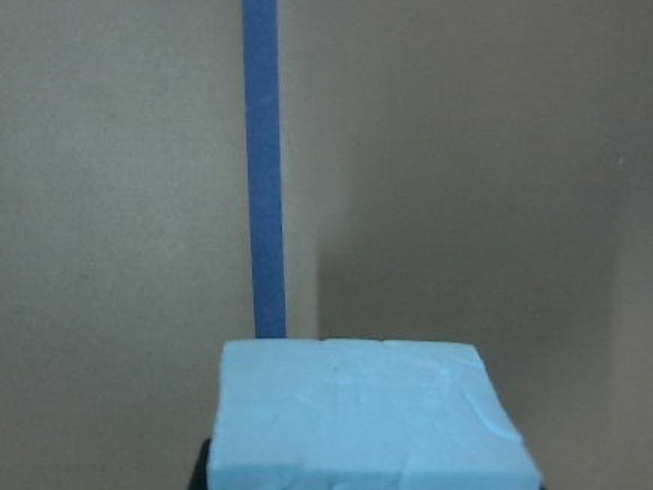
distance from the surface at x=482, y=133 to the surface at x=389, y=349 (millimetres):
71
Distance (the surface at x=566, y=271, the surface at x=353, y=17) (millimetres):
98
the surface at x=575, y=101 distance from lens (millimetres):
198
more distant: the surface at x=482, y=133 or the surface at x=389, y=349:
surface at x=482, y=133
the surface at x=198, y=281 distance from viewpoint (millimetres):
219
dist the surface at x=575, y=101 to the surface at x=198, y=281 (millimetres):
124
depth margin the surface at x=353, y=17 over the surface at x=209, y=468 (millimetres):
71
the surface at x=566, y=271 distance to camera (millimetres):
212
